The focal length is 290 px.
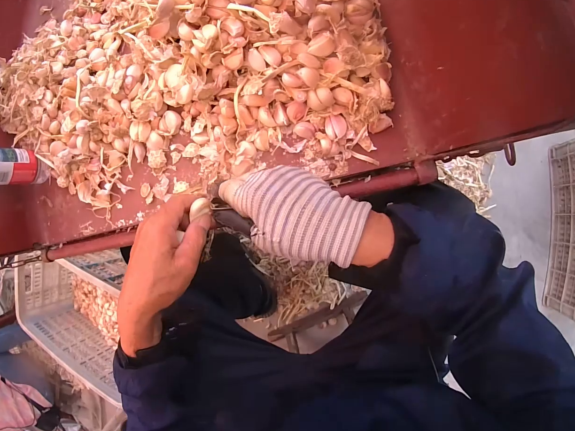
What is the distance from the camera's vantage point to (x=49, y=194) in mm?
385

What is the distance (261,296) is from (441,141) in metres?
0.56

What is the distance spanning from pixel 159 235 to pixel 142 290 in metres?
0.05

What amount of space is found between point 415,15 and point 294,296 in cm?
69.1

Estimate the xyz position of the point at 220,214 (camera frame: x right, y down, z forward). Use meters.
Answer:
(-0.064, 0.000, 0.271)

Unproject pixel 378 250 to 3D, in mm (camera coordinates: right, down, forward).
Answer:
(75, 28, 229)

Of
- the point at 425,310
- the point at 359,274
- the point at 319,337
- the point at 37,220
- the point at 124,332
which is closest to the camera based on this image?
the point at 124,332

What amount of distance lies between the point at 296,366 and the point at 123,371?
0.843ft

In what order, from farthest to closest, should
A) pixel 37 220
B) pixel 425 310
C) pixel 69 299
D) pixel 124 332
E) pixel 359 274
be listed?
pixel 69 299 → pixel 37 220 → pixel 359 274 → pixel 425 310 → pixel 124 332

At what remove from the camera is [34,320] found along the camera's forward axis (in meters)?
0.66

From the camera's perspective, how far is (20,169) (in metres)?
0.31

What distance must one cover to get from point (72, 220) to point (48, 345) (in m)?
0.61

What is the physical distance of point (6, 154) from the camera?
10.90 inches

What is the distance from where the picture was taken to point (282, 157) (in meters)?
0.33

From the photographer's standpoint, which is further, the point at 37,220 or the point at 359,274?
the point at 37,220

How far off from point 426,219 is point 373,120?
12.0 centimetres

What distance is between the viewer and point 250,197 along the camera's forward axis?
231mm

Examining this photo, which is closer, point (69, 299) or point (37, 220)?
point (37, 220)

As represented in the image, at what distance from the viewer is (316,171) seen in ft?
1.07

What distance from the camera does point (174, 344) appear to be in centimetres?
25.5

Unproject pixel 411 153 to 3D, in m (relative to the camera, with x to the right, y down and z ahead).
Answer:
(0.145, -0.068, 0.305)

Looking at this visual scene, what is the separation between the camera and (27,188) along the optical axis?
14.61 inches

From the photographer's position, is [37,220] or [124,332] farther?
[37,220]
